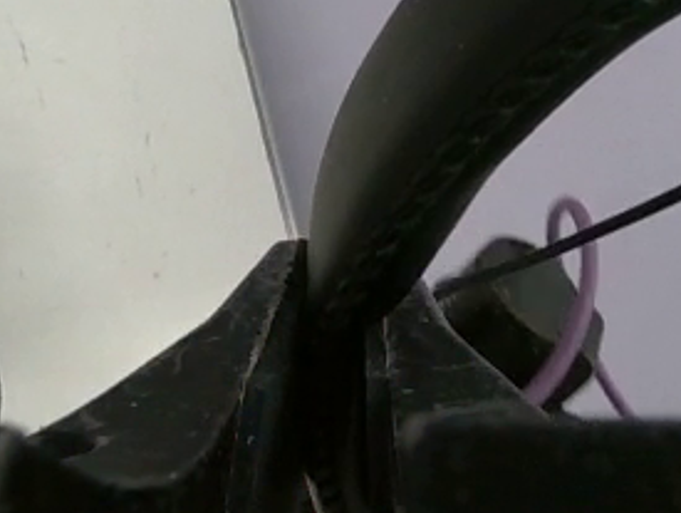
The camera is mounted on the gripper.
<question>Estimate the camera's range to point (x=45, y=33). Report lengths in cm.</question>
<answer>69.9 centimeters or so.</answer>
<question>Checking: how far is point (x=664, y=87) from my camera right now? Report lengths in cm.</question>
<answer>80.8 centimeters, roughly.</answer>
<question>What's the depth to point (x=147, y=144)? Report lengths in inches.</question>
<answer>30.3 inches from the camera.</answer>
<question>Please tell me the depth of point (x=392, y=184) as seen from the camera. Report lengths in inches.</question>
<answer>Estimated at 4.1 inches.</answer>
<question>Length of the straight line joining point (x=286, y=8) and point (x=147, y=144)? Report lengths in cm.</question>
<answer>I get 27.5 centimeters.</answer>
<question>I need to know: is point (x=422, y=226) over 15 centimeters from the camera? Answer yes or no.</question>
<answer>No</answer>
